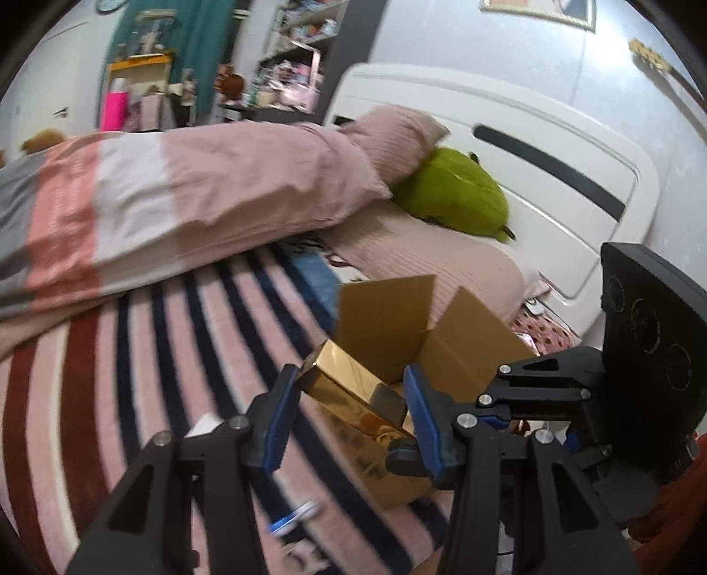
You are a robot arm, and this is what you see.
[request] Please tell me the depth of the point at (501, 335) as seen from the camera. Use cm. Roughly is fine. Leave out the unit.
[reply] 25
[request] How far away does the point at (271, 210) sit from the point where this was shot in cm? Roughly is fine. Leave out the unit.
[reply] 47
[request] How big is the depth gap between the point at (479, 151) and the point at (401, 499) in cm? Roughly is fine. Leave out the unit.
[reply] 49
